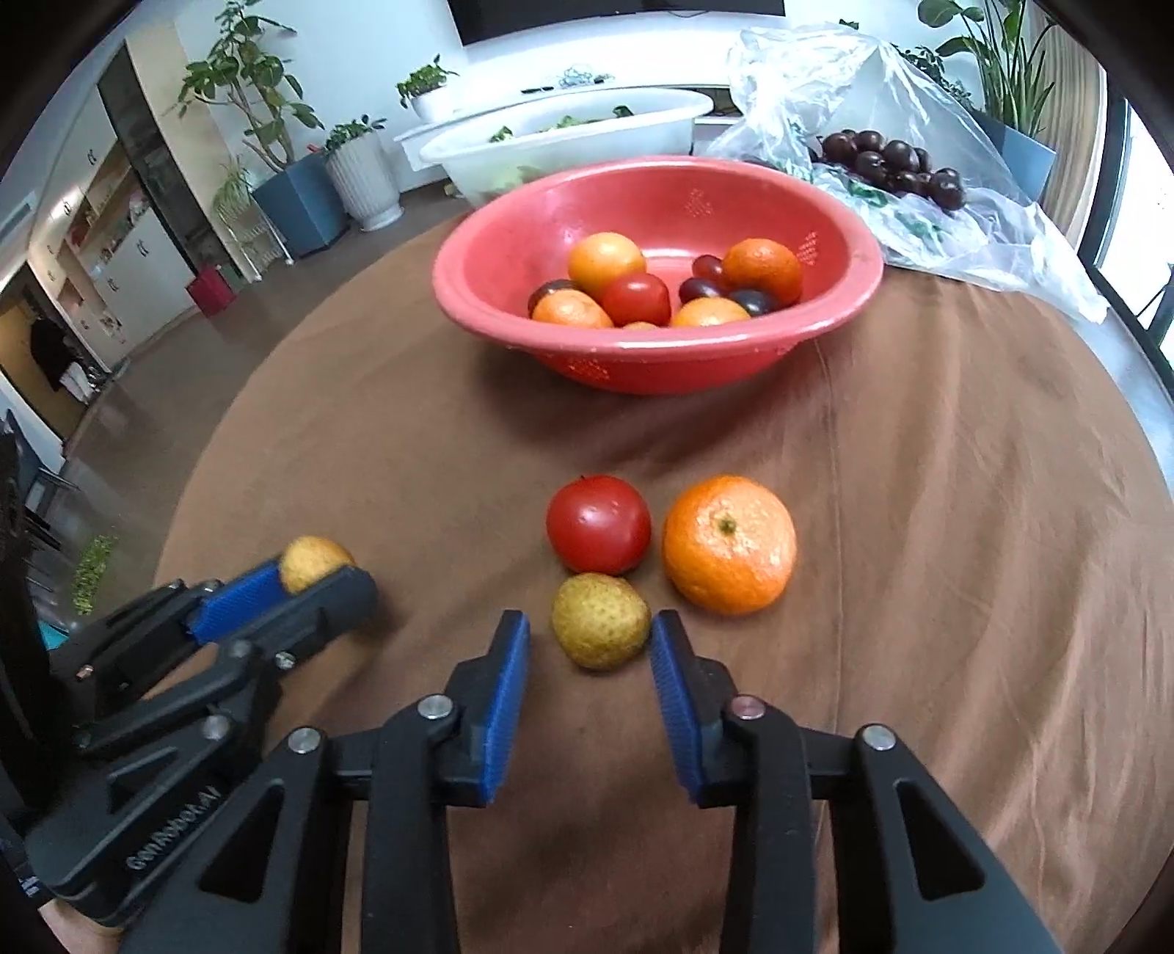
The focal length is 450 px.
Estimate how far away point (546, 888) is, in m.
0.097
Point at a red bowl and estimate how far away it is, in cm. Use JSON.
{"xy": [682, 210], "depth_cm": 22.0}
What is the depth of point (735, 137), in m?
0.212
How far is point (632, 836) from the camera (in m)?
0.103
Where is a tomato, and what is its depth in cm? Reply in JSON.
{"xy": [596, 521], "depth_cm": 13.0}
